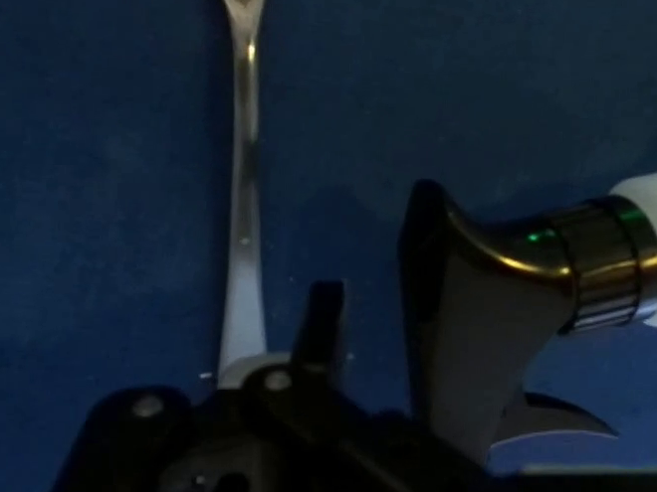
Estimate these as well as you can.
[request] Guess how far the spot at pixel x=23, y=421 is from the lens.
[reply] ~7 inches
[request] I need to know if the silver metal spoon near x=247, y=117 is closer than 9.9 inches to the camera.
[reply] yes
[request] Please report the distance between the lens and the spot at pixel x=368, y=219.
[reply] ~8 inches
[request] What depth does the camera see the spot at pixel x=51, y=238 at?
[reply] ~7 inches
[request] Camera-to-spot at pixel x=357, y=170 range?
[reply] ~7 inches
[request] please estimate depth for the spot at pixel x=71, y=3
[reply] ~7 inches
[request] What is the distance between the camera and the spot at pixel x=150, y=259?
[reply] ~7 inches
